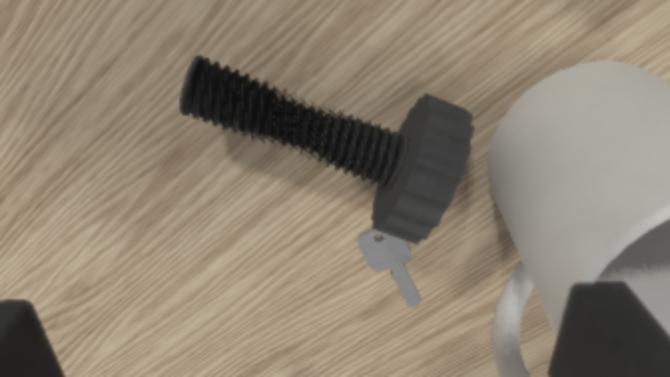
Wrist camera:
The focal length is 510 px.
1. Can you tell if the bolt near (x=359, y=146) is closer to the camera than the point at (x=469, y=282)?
Yes.
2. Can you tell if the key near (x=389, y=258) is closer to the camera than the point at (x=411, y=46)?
No.
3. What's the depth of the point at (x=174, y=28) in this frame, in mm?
182 millimetres.
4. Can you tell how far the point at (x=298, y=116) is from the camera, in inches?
6 inches.
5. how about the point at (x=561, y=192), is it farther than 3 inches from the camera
Yes.
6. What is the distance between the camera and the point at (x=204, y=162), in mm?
204 millimetres.
